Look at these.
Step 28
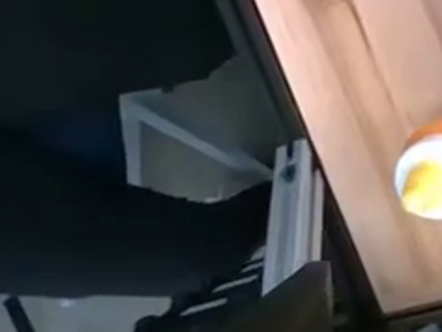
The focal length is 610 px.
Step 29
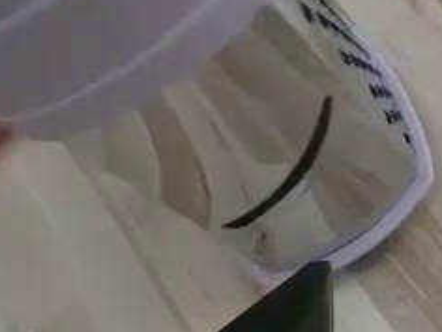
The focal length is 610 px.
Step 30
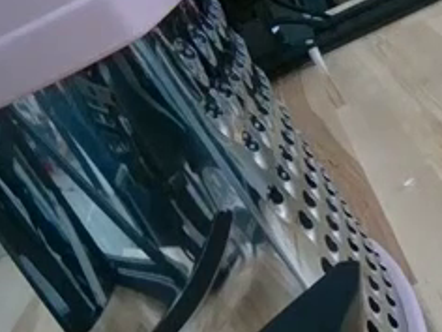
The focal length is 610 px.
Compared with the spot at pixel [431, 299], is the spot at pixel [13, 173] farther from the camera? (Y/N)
N.
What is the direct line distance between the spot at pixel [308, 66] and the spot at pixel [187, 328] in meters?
Roughly 0.536 metres in a straight line.
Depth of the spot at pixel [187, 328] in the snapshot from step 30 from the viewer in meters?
Close to 0.200 metres.
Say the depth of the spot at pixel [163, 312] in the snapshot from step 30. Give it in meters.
I'd say 0.202 metres.
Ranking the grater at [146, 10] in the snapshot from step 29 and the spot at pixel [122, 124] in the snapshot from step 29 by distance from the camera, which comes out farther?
The spot at pixel [122, 124] in the snapshot from step 29 lies farther out.
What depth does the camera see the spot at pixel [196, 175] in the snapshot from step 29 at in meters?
Estimated at 0.207 metres.
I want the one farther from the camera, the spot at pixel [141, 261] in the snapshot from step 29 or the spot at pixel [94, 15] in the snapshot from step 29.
The spot at pixel [141, 261] in the snapshot from step 29 is more distant.
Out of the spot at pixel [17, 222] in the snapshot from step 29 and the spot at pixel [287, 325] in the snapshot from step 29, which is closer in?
Pretty sure it's the spot at pixel [287, 325] in the snapshot from step 29.
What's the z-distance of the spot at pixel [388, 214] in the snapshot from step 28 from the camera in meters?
Its depth is about 0.303 metres.
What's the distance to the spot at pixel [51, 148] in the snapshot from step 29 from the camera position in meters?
Depth: 0.419 metres.
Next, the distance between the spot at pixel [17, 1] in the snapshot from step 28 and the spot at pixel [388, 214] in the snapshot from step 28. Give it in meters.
It comes to 0.563 metres.
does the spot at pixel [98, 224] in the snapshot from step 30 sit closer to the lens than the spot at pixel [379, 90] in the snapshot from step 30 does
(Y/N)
Y.
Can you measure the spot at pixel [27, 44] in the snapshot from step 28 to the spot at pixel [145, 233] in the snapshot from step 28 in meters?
They're about 0.255 metres apart.
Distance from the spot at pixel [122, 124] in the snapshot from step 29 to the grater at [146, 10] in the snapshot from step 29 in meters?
They're about 0.039 metres apart.
